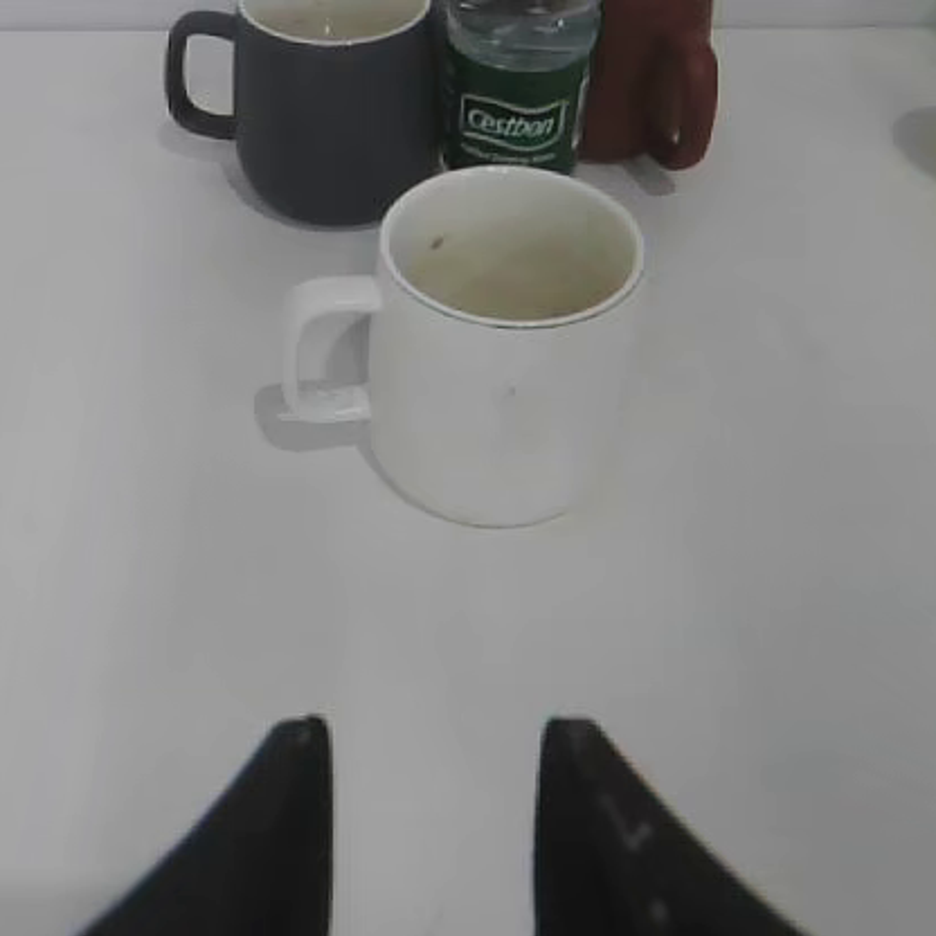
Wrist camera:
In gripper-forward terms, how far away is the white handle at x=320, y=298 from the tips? 23.8cm
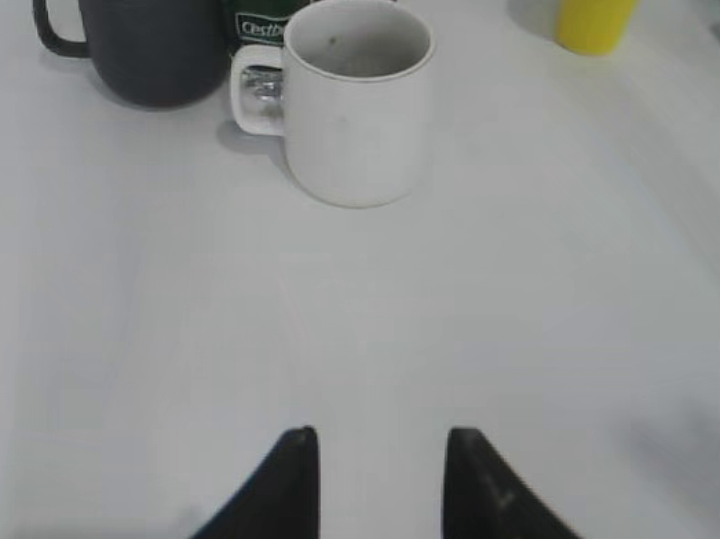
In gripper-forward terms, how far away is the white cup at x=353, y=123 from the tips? 26.4cm
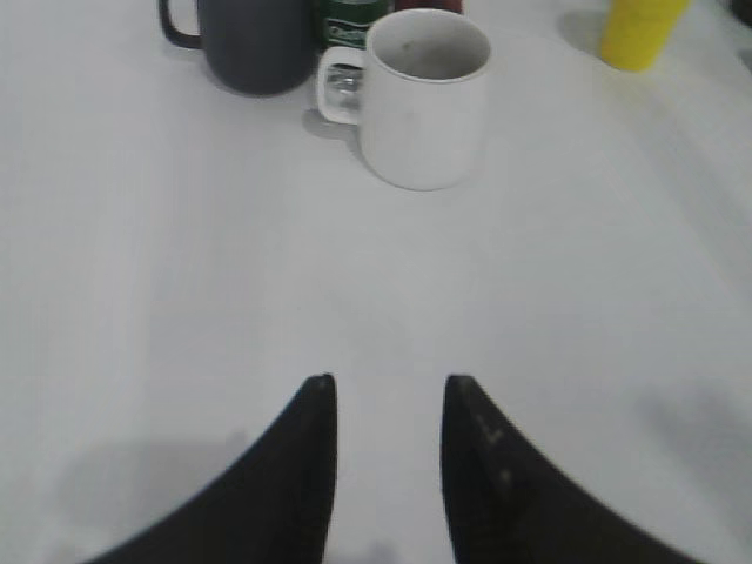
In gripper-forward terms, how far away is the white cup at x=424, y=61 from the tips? 33.4cm
